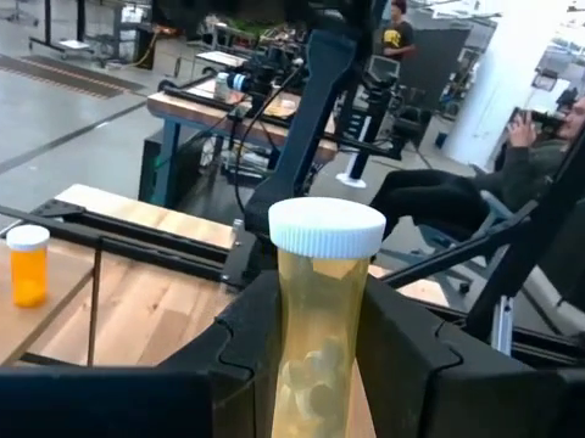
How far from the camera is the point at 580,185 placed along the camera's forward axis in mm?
503

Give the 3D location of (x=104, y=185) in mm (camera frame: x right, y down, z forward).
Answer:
(-1186, -211, 2461)

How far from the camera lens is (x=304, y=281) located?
0.087 meters

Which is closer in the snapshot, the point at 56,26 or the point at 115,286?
the point at 115,286

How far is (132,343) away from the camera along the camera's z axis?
1.565ft

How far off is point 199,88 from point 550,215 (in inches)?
64.86

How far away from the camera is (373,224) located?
0.290 feet

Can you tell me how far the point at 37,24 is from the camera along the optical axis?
16.185 ft

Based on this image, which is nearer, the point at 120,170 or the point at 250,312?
the point at 250,312

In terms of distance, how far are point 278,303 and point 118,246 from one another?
23.67 inches

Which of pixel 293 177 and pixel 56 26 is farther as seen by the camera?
pixel 56 26

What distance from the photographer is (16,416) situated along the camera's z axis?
0.112 ft

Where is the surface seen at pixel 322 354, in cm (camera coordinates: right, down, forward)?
(0.7, 3.1, 9.0)

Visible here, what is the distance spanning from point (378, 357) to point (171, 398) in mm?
57

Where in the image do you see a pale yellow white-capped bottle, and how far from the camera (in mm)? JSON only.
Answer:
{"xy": [313, 319], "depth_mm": 88}

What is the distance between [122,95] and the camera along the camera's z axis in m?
4.200

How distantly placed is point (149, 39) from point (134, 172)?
3104mm

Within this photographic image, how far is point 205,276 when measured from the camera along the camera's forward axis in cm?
62.9
